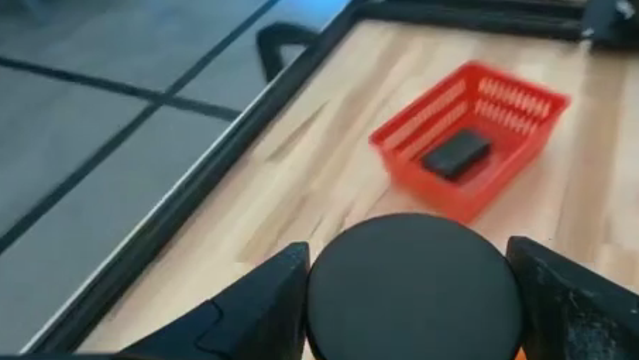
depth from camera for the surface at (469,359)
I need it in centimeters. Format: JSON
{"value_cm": 8.1}
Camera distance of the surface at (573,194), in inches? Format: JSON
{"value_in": 15.1}
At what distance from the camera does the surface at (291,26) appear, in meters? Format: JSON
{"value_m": 0.599}
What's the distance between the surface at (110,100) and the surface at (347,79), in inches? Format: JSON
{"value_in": 84.3}
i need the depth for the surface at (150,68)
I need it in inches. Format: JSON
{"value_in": 100.3}
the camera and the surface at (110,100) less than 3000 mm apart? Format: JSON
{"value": true}
